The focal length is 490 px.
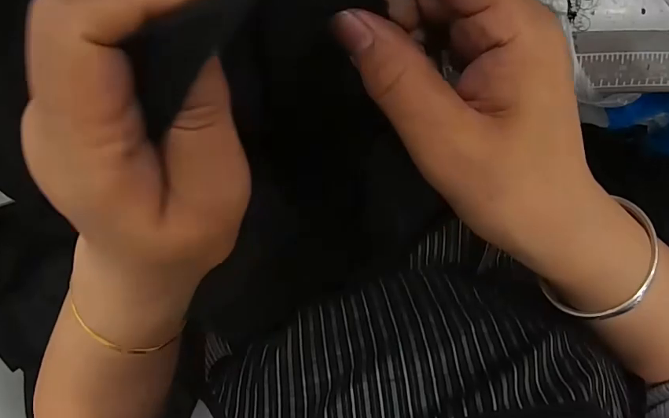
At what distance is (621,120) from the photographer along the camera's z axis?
2.480 feet

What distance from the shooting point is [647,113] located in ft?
2.44

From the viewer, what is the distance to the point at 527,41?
0.13 metres

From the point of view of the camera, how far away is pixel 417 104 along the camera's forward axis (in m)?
0.15

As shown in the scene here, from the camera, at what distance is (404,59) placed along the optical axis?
15.5cm
